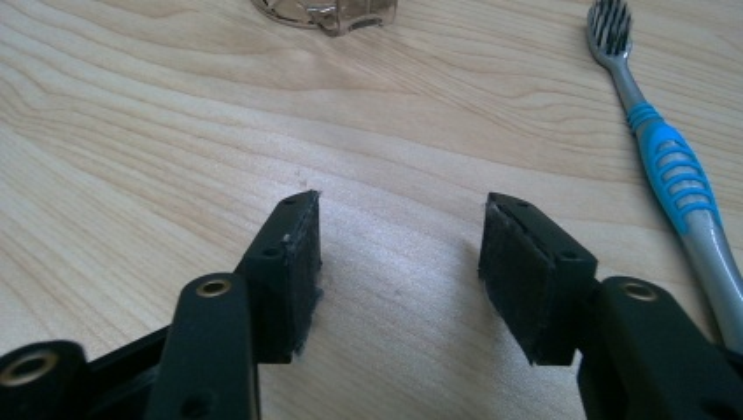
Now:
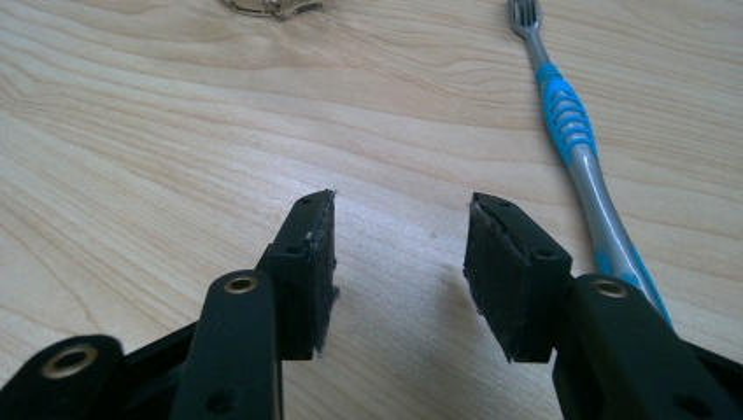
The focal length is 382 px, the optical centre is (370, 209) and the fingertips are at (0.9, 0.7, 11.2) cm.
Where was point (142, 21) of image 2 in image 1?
[169, 27]
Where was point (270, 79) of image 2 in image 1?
[317, 103]
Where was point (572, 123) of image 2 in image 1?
[687, 182]
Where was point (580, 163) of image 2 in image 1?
[701, 233]
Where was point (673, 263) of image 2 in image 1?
out of view
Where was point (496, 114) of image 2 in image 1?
[584, 161]
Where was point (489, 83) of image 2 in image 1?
[572, 121]
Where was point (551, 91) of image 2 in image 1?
[656, 140]
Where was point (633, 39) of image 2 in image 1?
[736, 75]
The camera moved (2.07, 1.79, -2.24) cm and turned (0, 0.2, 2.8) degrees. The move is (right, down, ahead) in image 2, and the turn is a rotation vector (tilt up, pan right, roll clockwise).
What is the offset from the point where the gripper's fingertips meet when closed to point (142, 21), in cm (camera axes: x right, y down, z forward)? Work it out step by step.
Match in image 1: (169, 27)
Lens distortion: small
Without the rotation = (169, 27) rotated by (0, -0.2, -2.8) degrees = (159, 37)
Disparity in x = 159 - 142 = 17 px
Pixels from centre = 159 - 370 = -211 px
Depth = (focal length * move right - pixels from centre * move ahead) / disparity = (382 * 2.07 - (-211) * (-2.24)) / 17 = (790.74 - 472.64) / 17 = 318.1 / 17 = 18.7 cm
Right of the camera ≈ -11.3 cm
Down from the camera ≈ -9.3 cm
Offset = (right, down, depth) - fingertips = (-11.3, -9.3, 18.7) - (0.9, 0.7, 11.2) = (-12.2, -10.0, 7.5) cm
If I closed now, would that point be between the fingertips? no
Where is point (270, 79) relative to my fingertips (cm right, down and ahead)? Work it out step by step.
Match in image 1: (317, 103)
Lens distortion: small
Without the rotation = (317, 103) rotated by (0, -0.2, -2.8) degrees = (311, 106)
Disparity in x = 311 - 270 = 41 px
Pixels from centre = 311 - 370 = -59 px
Depth = (focal length * move right - pixels from centre * move ahead) / disparity = (382 * 2.07 - (-59) * (-2.24)) / 41 = (790.74 - 132.16) / 41 = 658.58 / 41 = 16.1 cm
Right of the camera = (x - centre x) * depth / focal length = (270 - 370) * 16.1 / 382 = -4.2 cm
Down from the camera = (y - centre y) * depth / focal length = (79 - 209) * 16.1 / 382 = -5.5 cm
Offset = (right, down, depth) - fingertips = (-4.2, -5.5, 16.1) - (0.9, 0.7, 11.2) = (-5.1, -6.2, 4.9) cm
If I closed now, would that point be between the fingertips? no
